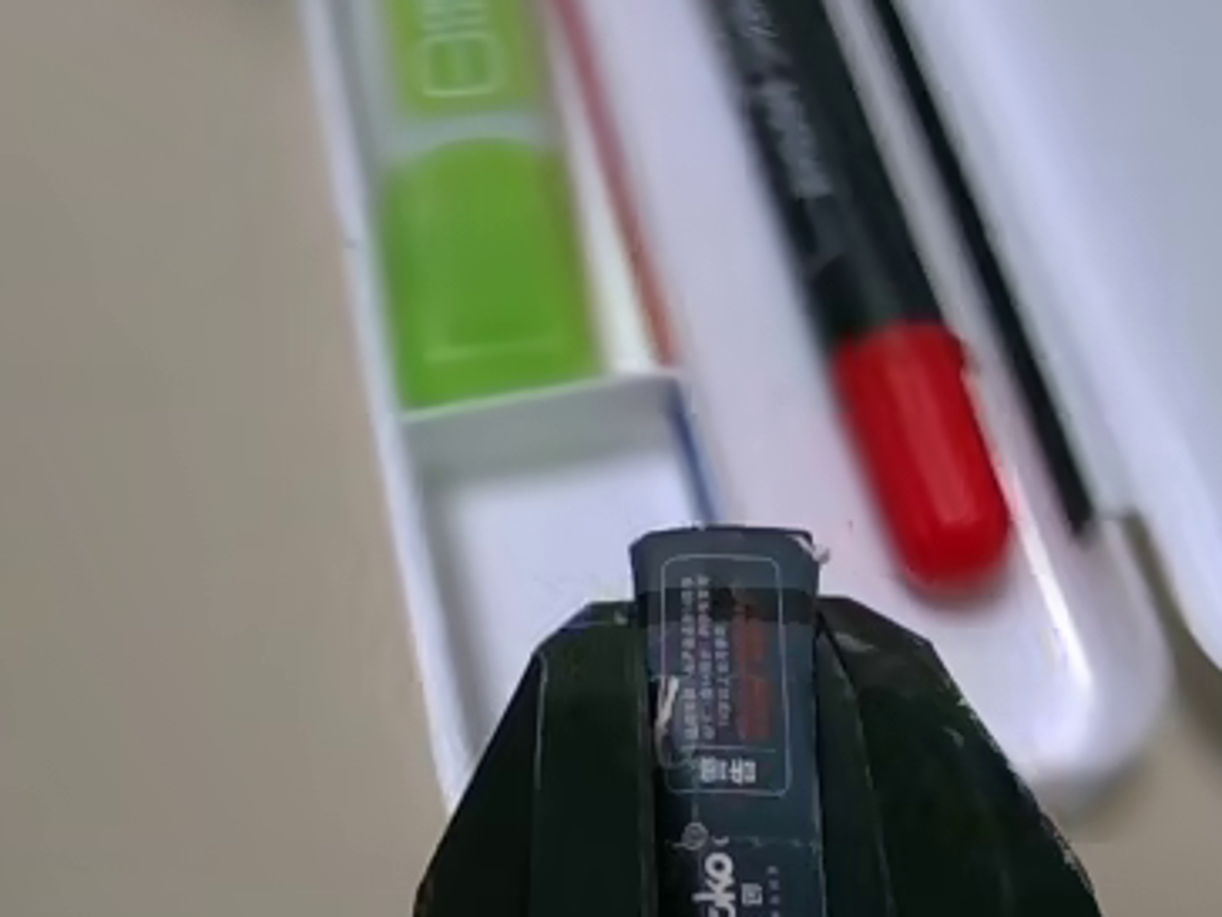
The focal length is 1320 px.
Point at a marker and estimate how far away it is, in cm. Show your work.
Position in the image: (894, 354)
Edges: (784, 234), (894, 194)
Apparent span = √((894 − 784)² + (234 − 194)²) = 117 px
Real span ≈ 1.6 cm
Distance = focal length × real span ÷ apparent span = 1320 × 1.6 ÷ 117 = 18.1 cm
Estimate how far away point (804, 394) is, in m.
0.18
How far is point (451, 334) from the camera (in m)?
0.17
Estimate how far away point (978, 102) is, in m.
0.19
